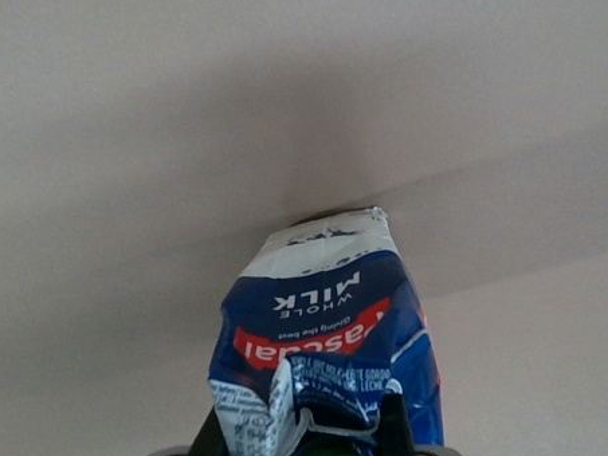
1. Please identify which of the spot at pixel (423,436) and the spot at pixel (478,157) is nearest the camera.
The spot at pixel (423,436) is in front.
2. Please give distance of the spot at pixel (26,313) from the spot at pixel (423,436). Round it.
32 cm
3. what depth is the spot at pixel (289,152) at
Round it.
It's 30 cm away.
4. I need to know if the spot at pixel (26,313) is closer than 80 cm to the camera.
Yes.
